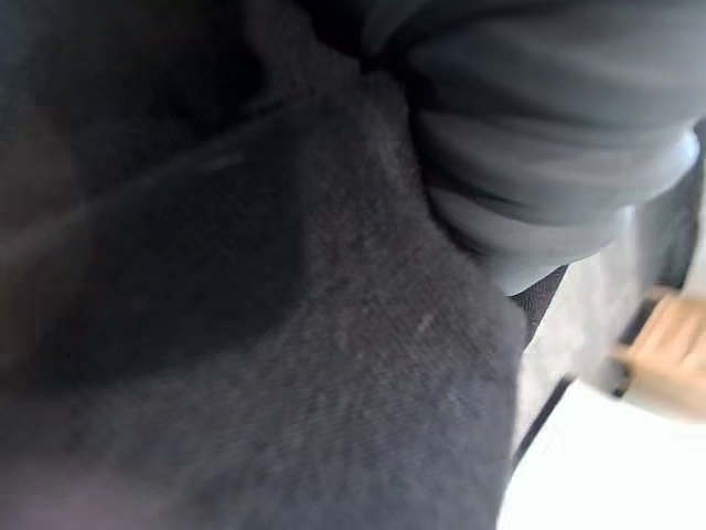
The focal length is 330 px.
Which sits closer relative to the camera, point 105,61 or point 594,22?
point 594,22

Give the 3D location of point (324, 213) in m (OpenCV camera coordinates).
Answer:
(-0.007, -0.011, 0.059)

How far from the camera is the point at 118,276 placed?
5.3cm

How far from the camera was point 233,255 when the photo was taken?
0.181ft

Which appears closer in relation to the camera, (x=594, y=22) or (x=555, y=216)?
(x=594, y=22)

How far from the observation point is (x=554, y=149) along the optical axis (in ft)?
0.180

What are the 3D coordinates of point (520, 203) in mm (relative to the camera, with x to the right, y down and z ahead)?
(28, -13, 60)

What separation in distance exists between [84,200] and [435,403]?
0.072 m

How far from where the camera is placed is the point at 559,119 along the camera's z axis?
0.051 meters

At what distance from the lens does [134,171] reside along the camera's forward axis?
0.200 ft

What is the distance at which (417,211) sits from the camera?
0.207 feet

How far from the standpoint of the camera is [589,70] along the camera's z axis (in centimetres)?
4.5

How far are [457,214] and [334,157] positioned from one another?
25 mm

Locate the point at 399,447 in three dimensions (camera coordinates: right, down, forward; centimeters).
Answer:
(0.6, 2.8, 5.4)

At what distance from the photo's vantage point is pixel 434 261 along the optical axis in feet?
0.203

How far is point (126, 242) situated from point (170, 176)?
1.3 cm

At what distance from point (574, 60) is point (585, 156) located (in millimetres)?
16

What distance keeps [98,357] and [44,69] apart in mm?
54

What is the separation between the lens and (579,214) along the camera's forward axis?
6.1cm

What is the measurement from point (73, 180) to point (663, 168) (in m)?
0.104
